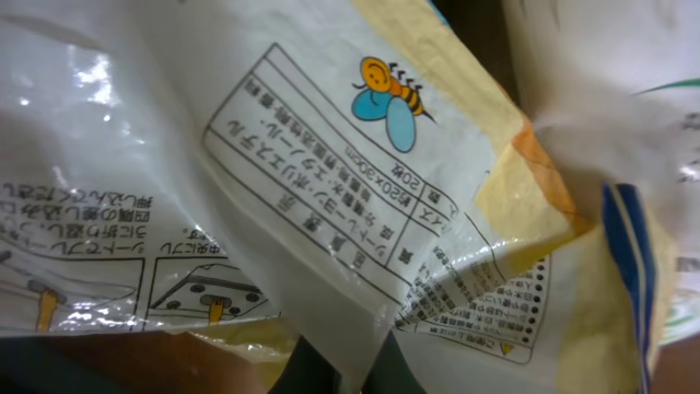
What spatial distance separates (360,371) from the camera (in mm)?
63

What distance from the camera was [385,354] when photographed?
0.068 metres

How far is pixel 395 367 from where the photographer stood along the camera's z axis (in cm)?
6.5
